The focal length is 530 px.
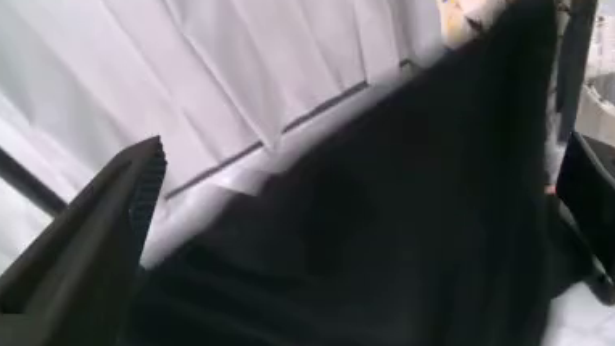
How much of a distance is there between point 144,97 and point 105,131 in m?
0.130

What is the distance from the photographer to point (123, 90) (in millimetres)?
1325

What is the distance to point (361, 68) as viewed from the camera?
160.7 centimetres

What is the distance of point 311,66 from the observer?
153.9cm

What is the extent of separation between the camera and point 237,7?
1.324 m

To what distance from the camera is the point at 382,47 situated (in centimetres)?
152.8

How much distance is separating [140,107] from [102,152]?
152 mm

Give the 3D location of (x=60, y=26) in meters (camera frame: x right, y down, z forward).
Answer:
(-0.536, -0.319, 1.142)

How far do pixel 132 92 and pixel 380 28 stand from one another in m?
0.700

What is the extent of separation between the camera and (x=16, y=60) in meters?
1.120

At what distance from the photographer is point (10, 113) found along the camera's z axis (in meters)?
1.167

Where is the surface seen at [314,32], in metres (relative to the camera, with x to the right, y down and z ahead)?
(0.022, -0.397, 1.476)

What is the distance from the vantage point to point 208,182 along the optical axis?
1.580m

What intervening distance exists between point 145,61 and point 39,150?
0.333 meters

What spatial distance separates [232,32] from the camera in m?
1.361

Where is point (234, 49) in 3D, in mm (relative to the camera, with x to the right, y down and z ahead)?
(-193, -330, 1391)

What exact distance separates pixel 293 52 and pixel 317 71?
108mm

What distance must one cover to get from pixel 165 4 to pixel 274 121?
48.5 cm
